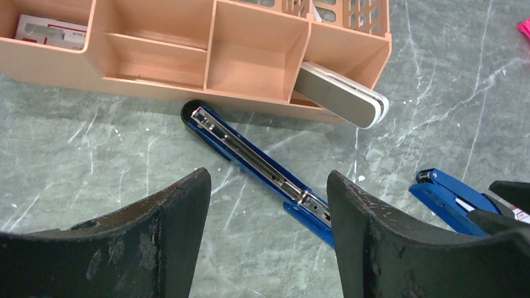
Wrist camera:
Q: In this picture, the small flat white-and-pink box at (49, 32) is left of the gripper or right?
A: left
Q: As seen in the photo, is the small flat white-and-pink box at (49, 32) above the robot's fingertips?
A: yep
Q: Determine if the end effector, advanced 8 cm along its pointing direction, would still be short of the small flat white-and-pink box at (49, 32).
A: yep
